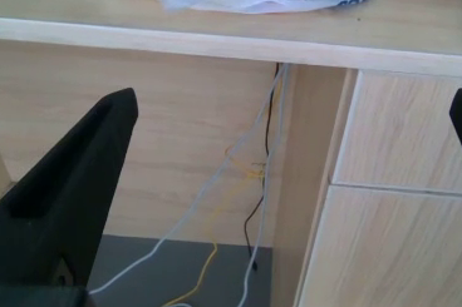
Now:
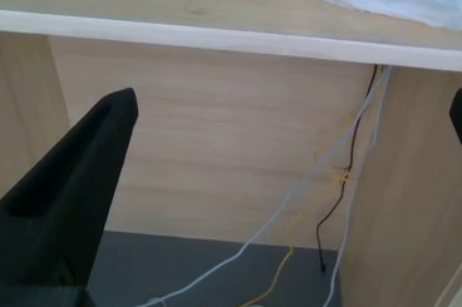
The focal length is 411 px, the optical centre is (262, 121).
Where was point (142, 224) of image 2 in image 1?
hidden
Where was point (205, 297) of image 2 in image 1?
[129, 293]
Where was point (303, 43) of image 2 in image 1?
[40, 26]
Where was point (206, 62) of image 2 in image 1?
[109, 55]
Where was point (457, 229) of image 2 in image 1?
[303, 225]
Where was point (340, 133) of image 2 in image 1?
[254, 128]
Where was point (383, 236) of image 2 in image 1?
[283, 233]
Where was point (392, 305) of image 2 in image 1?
[281, 303]
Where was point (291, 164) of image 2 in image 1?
[210, 160]
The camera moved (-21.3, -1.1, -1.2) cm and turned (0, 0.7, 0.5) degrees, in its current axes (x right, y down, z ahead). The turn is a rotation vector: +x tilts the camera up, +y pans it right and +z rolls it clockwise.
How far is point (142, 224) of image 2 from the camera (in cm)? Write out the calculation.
Same point in image 1: hidden, so can't triangulate
Depth by eye: about 123.5 cm
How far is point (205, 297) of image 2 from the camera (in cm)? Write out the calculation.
Same point in image 1: (129, 293)
Lens distortion: small
Corrected for the turn = (129, 293) rotated by (0, -0.7, -0.5) degrees = (125, 295)
Shift in x = 125 - 205 = -80 px
Pixels from centre = 125 - 262 = -137 px
Depth = (focal length * move right - pixels from centre * move ahead) / shift = (411 * (-21.3) - (-137) * (-1.2)) / (-80) = (-8754.3 - 164.4) / (-80) = -8918.7 / (-80) = 111.5 cm
